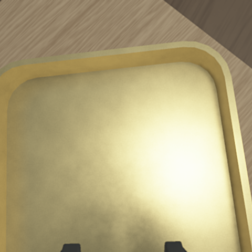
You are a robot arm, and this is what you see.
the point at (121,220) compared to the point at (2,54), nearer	point at (121,220)
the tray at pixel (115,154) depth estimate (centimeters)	24.8
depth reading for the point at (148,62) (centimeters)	25.4
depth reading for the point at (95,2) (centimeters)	28.3
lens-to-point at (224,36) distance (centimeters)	26.3
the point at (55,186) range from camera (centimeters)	24.8
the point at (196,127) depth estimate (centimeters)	24.5
